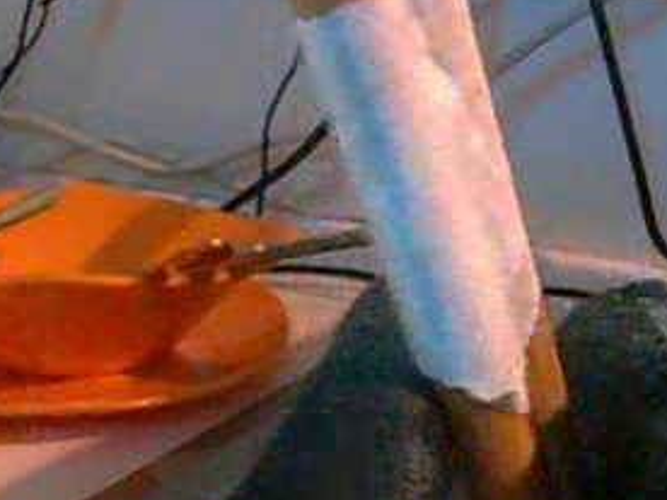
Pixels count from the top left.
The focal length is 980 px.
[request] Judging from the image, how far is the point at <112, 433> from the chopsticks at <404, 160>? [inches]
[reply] 13.7 inches
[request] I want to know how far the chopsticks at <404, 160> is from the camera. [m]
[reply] 0.068 meters
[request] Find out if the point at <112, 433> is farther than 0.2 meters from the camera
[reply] Yep
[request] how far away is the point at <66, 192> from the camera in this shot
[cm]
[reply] 54.6 centimeters
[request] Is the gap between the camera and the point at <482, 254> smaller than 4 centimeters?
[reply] Nope
